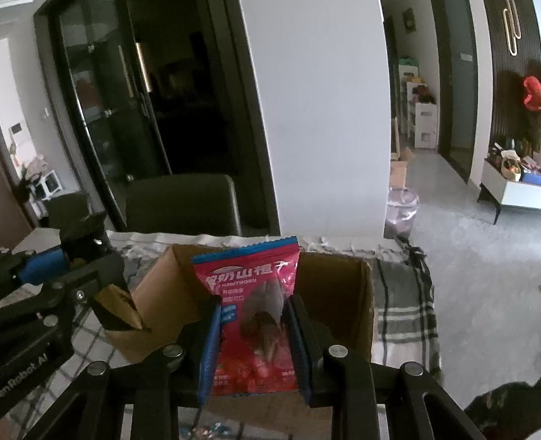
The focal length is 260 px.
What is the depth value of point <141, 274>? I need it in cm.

48.1 cm.

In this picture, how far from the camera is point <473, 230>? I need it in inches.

57.1 in.

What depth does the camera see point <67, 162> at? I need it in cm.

152.3 cm.

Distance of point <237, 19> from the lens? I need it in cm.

87.3 cm.

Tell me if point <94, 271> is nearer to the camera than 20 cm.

Yes.

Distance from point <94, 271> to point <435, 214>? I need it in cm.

205.9 cm.

